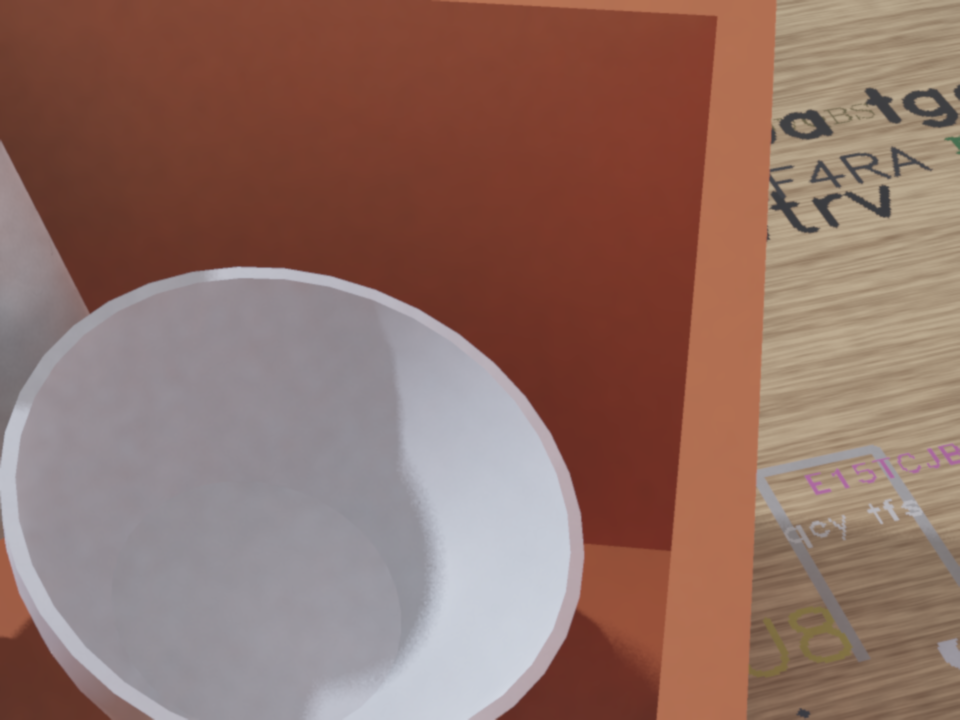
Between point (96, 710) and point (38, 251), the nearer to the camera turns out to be point (38, 251).
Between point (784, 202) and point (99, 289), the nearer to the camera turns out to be point (99, 289).
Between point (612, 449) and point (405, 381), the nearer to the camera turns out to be point (405, 381).
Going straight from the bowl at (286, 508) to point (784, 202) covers 11.2 inches.
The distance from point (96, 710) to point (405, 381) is 5.2 inches.
